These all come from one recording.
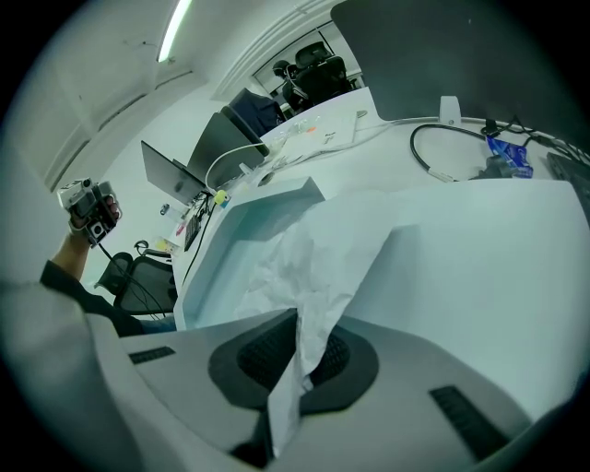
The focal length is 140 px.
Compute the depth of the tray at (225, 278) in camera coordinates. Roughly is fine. 27 cm
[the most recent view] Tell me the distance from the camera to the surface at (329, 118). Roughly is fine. 40 cm
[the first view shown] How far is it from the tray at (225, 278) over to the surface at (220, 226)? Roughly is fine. 11 cm
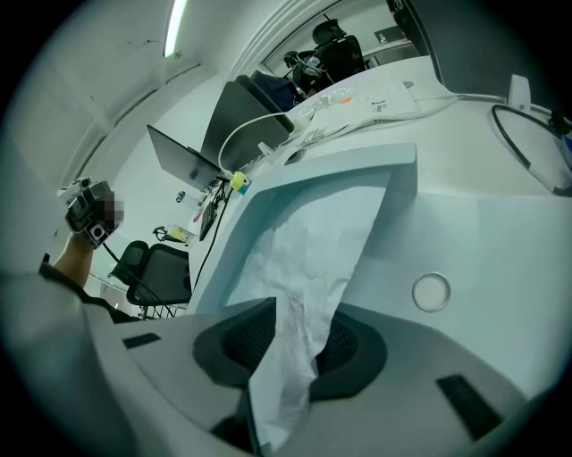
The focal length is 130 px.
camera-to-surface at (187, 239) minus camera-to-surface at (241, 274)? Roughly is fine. 45 cm
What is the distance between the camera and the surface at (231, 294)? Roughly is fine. 21 cm
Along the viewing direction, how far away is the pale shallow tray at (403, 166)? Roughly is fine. 7 cm
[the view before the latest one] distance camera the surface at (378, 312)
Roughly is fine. 11 cm
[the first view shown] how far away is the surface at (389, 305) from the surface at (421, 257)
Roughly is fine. 6 cm
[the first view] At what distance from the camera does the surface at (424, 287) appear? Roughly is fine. 10 cm
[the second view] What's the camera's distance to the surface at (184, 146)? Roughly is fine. 39 cm
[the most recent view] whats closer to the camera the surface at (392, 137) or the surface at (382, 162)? The surface at (382, 162)
